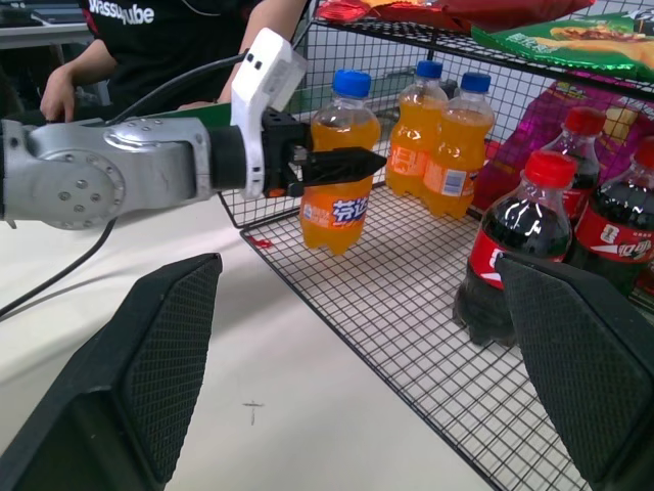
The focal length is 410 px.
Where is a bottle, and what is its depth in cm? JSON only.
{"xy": [527, 222], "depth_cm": 27.1}
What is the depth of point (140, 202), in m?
0.253
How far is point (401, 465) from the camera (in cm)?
24.7
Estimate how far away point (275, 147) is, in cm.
28.3
